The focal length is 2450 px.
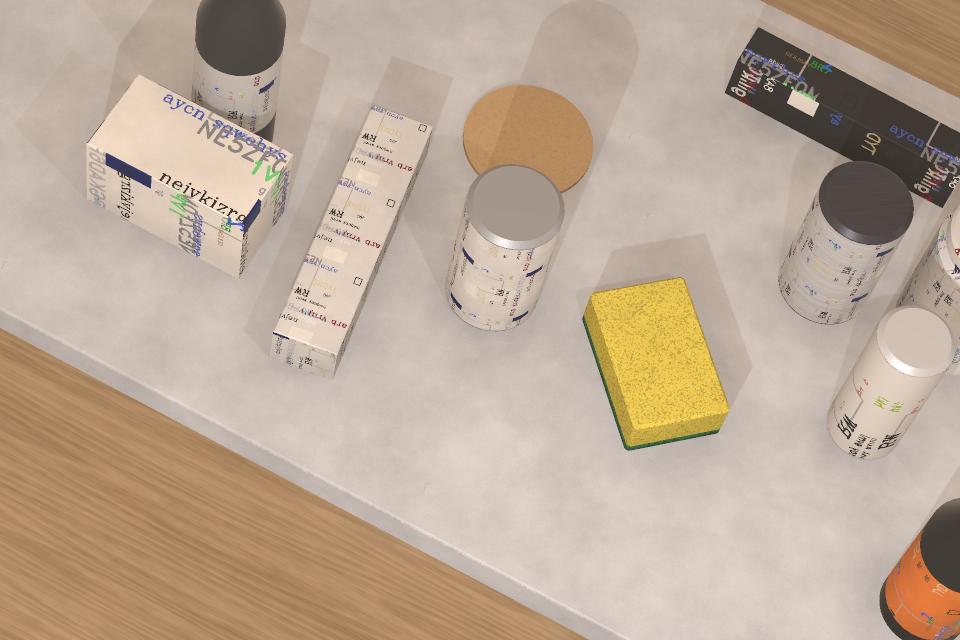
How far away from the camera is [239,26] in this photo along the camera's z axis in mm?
1610

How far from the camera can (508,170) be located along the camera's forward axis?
1631mm

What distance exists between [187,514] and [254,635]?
0.481 feet

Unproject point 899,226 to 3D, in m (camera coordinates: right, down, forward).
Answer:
(0.282, -0.063, 1.652)

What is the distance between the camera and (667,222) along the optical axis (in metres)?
1.774

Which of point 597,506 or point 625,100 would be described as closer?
point 597,506

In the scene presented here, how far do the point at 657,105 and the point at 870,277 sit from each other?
229mm

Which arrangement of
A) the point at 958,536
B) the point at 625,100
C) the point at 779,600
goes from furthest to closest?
the point at 625,100
the point at 779,600
the point at 958,536

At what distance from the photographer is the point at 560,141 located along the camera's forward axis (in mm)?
1790

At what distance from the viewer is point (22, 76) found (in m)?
1.759

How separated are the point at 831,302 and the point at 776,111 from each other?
6.97 inches

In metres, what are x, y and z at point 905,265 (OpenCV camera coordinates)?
(0.309, -0.040, 1.784)

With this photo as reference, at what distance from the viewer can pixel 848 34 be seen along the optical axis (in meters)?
2.898

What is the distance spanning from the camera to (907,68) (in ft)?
9.469

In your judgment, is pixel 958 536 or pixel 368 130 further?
pixel 368 130

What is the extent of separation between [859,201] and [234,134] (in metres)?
0.427

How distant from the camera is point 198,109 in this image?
66.09 inches
